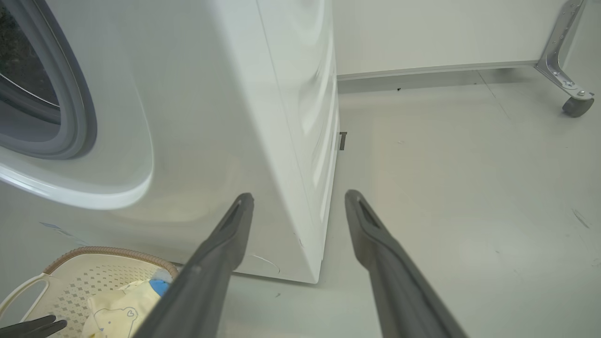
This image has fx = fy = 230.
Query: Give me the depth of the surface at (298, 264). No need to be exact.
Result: 0.35 meters.
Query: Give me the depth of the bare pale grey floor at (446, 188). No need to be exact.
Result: 0.52 meters.
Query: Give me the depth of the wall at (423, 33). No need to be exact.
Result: 0.66 meters.
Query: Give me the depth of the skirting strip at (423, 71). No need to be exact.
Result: 0.75 meters.
